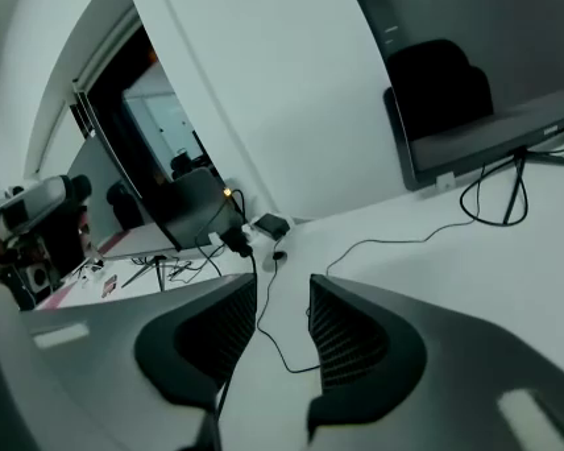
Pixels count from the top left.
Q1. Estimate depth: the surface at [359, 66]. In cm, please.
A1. 36.0 centimeters.

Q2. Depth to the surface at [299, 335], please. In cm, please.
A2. 31.0 centimeters.

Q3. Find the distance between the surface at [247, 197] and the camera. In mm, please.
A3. 598 millimeters.

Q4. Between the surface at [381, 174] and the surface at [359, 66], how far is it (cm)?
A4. 29.5 centimeters.

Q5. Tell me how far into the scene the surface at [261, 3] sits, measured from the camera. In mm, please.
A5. 293 millimeters.

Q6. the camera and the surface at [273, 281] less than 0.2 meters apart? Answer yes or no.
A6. No.

